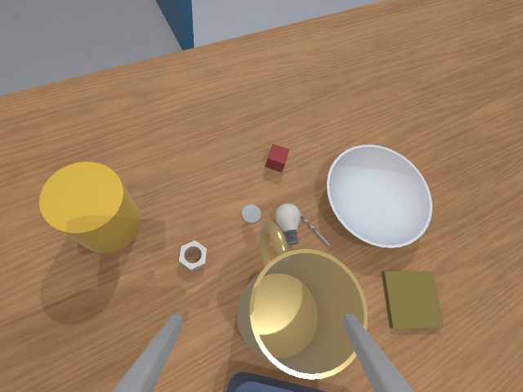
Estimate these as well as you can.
**Question:** How far to the side of the end effector does the mug at (300, 309) lie?
**Answer:** 0.038 metres to the right

**Question:** From the gripper's perspective, how far above or below its aim is the cylinder at (91, 207)?
**Answer:** 0.028 metres up

**Question:** how much left or right till im lined up with the spot at pixel (477, 203)
**Answer:** 0.280 metres to the right

**Question:** Forward gap along the gripper's axis between gripper tips and the mug at (300, 309)?
**Answer:** 0.185 metres

**Question:** vertical offset of the cube at (277, 158) from the tool axis in the gripper frame?
**Answer:** 0.069 metres up

